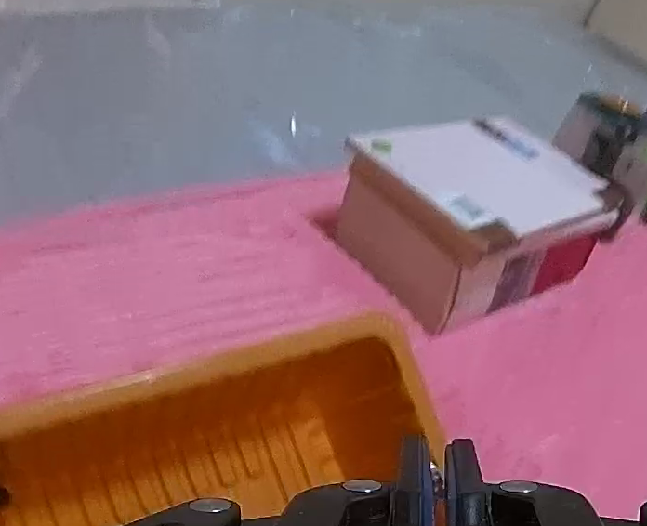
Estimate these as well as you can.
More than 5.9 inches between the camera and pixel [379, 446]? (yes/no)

Yes

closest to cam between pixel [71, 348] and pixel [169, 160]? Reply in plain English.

Pretty sure it's pixel [71, 348].

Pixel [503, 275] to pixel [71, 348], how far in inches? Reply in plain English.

That's roughly 14 inches.

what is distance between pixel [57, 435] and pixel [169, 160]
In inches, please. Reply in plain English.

It comes to 19 inches.

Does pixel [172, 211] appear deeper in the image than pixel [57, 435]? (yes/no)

Yes

